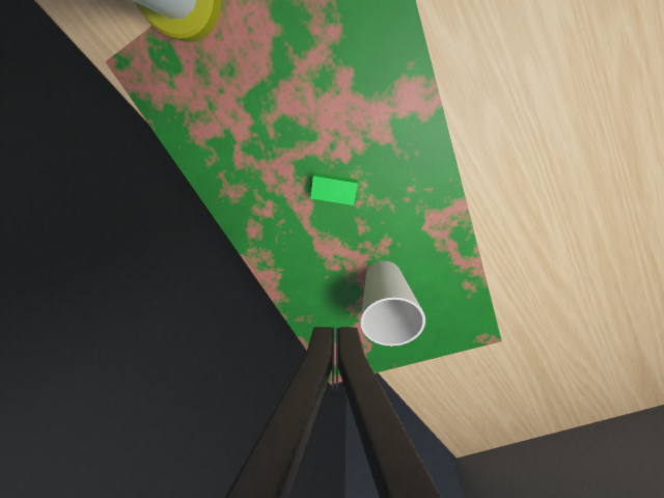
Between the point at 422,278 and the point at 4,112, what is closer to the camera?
the point at 422,278

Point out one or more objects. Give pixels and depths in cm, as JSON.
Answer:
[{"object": "cup", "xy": [390, 313], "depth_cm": 39.0}, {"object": "block", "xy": [334, 189], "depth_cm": 34.5}]

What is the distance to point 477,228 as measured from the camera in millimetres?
381

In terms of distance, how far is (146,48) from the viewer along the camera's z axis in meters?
0.305

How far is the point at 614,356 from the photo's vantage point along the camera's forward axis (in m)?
0.475

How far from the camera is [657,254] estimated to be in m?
0.381

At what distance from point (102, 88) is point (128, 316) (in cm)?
74.7

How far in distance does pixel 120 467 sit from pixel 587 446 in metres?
0.882

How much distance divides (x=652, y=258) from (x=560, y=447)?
0.455 metres

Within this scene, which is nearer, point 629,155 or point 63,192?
point 629,155

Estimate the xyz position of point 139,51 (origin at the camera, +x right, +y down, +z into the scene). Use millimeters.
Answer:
(-226, -232, 307)

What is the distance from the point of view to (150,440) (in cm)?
46.6

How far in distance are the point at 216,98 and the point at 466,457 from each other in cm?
91.5

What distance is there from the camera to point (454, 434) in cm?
61.7

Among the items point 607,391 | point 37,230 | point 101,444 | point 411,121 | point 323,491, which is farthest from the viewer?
point 323,491

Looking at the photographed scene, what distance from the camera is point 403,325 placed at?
1.197 feet

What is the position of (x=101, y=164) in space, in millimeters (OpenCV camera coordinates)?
(-591, -216, 668)

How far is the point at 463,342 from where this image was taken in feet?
1.585
